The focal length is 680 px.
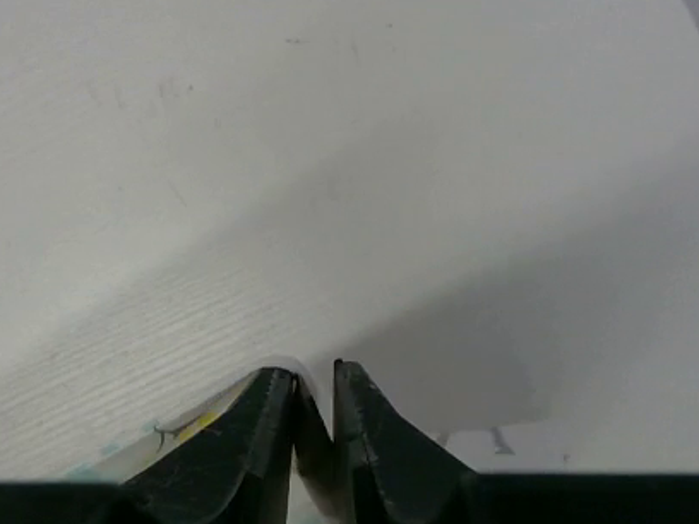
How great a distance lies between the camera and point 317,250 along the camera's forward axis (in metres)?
0.315

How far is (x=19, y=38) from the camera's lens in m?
0.321

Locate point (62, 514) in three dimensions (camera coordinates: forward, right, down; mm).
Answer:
(36, -16, 14)

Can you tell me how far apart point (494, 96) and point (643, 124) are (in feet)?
0.233

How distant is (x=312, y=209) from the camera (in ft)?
1.040

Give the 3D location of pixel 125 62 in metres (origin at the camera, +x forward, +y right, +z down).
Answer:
(0.321, -0.108, -0.096)

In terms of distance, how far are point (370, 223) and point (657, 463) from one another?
170 mm

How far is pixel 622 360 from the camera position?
1.033 ft

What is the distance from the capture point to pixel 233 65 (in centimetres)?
32.3

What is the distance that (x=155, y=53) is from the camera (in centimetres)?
32.2

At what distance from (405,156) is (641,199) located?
0.112 m

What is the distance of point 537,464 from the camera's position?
1.010ft

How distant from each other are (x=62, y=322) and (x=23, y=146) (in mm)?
87

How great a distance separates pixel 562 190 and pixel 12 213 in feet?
0.853

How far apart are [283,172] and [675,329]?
0.195 m

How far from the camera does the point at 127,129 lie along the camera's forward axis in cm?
31.8

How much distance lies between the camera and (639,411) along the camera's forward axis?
1.028 feet

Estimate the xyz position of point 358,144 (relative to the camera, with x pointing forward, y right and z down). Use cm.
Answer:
(32.1, 0.4, -5.5)
